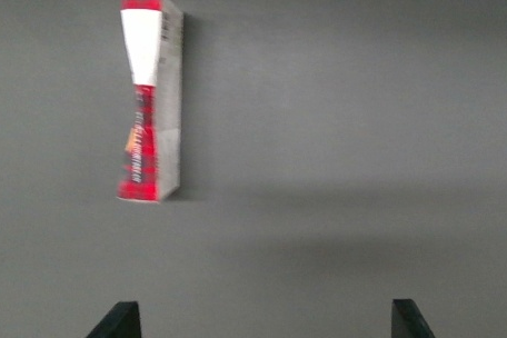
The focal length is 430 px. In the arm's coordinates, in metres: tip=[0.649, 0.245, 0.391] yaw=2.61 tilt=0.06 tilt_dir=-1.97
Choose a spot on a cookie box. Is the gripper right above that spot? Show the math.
Cookie box: pixel (150, 99)
Spot straight below the gripper: (285, 175)
Offset right in the image ≈ -0.132 m
Offset up in the image ≈ 0.093 m
Image right, in the arm's axes = (cos(yaw), sin(yaw)) = (cos(2.61), sin(2.61)) = (-0.862, 0.507)
Image up, in the arm's axes = (-sin(yaw), cos(yaw)) = (-0.507, -0.862)
Move = offset right × image right + offset up × image up = -0.132 × (-0.862, 0.507) + 0.093 × (-0.507, -0.862) = (0.067, -0.147) m
New position = tip + move = (0.649, 0.245) + (0.067, -0.147) = (0.716, 0.098) m
Length of the move = √(0.067² + (-0.147)²) = 0.162 m
Lined up (within 0.02 m)? 0.162 ≥ 0.02, so no
